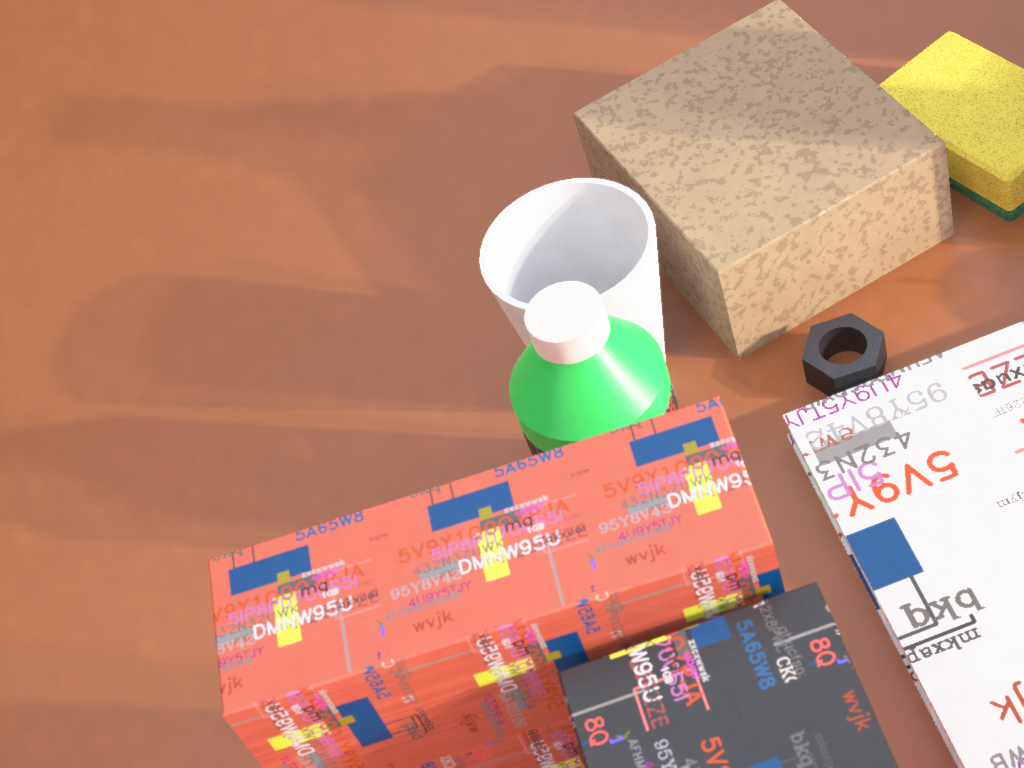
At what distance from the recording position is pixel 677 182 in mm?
781

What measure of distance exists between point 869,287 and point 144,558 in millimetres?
353

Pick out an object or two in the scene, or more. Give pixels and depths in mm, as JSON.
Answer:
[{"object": "nut", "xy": [839, 341], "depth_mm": 769}, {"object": "sponge", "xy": [970, 117], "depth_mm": 803}]

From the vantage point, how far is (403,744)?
20.14 inches

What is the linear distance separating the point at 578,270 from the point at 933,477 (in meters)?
0.188

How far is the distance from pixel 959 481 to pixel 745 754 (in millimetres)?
279

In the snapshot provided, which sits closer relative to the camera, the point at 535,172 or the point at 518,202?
the point at 518,202

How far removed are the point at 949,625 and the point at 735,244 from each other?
0.617 ft

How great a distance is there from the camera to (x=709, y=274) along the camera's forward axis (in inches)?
29.76

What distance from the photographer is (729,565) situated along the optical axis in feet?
1.561

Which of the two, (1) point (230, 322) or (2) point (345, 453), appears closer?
(2) point (345, 453)

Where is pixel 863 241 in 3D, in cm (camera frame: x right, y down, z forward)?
(15.5, -6.3, 77.3)

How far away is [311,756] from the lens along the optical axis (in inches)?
19.94

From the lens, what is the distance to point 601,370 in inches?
25.92

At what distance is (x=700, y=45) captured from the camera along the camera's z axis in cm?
83.4

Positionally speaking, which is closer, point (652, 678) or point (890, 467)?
point (652, 678)

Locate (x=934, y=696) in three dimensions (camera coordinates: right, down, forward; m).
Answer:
(0.156, 0.115, 0.645)

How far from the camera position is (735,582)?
0.483 metres
